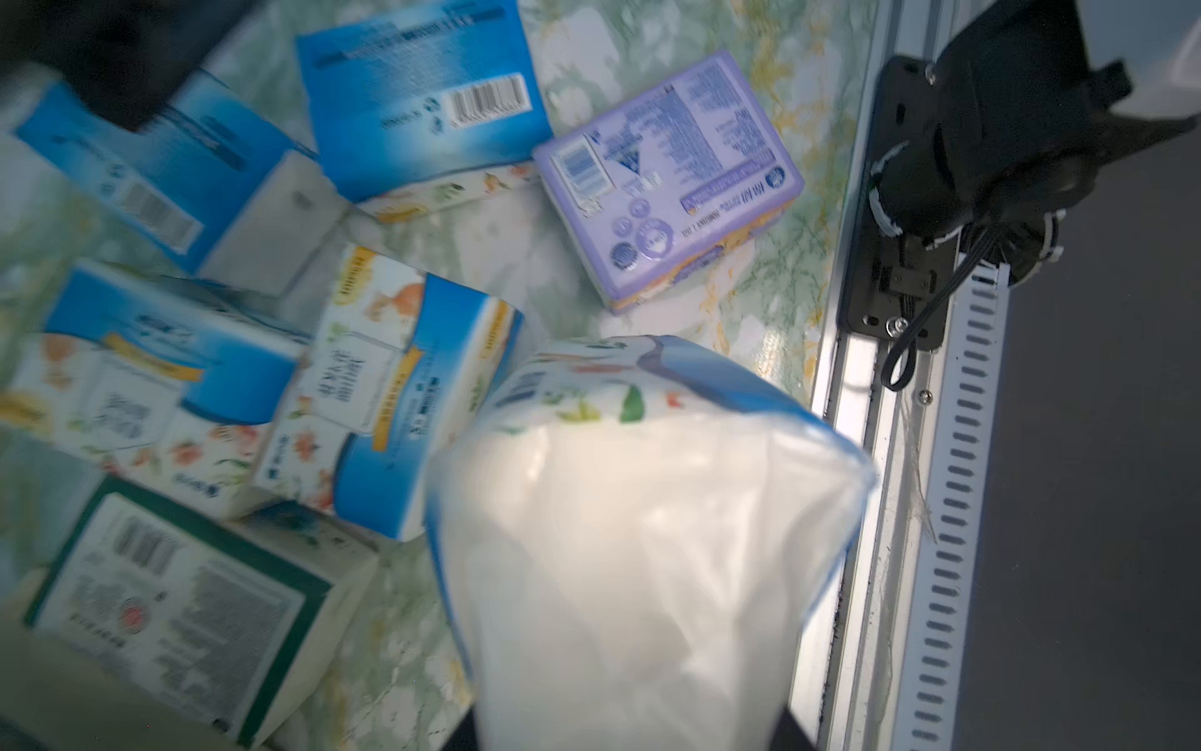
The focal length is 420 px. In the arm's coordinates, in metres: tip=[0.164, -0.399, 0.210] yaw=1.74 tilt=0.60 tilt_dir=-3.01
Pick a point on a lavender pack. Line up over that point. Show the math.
Lavender pack: at (670, 183)
Where the gripper would land: (613, 472)
Error right in the picture ~ 0.032 m
Error up in the picture ~ 0.157 m
Picture right, in the arm's axes = (cos(yaw), sin(yaw)) = (cos(1.74), sin(1.74)) = (-0.168, 0.986)
Picture up, in the arm's axes = (-sin(yaw), cos(yaw)) = (-0.986, -0.168)
Move = error right * picture right + error up * picture up = 0.032 * (-0.168, 0.986) + 0.157 * (-0.986, -0.168) = (-0.160, 0.005) m
Target = tip + move = (0.164, -0.399) + (-0.160, 0.005) = (0.004, -0.394) m
Length of the move = sqrt((-0.160)**2 + 0.005**2) = 0.160 m
Lined up to begin with (within 0.02 m)? 0.160 >= 0.02, so no
